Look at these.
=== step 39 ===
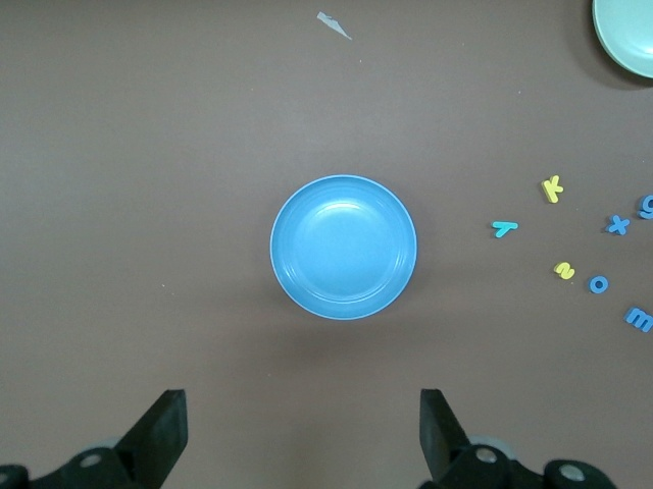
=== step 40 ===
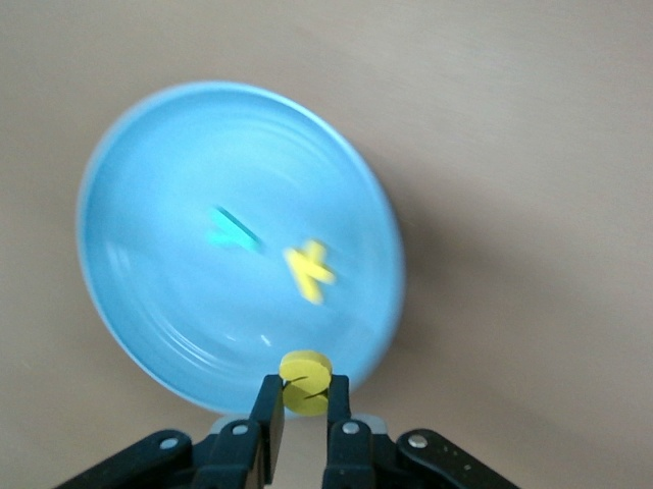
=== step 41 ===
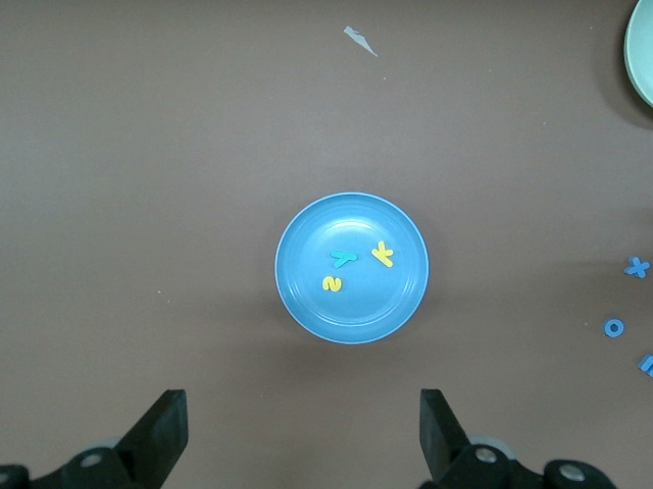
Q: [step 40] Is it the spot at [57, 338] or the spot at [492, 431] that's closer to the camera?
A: The spot at [492, 431] is nearer the lens.
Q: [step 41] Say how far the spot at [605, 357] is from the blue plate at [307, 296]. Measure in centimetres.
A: Roughly 41.9 cm.
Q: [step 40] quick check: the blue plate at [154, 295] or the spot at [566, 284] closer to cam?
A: Going with the spot at [566, 284].
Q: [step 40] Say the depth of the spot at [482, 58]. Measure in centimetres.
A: 19.6 cm from the camera.
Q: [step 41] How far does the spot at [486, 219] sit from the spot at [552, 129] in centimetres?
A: That's roughly 14.5 cm.
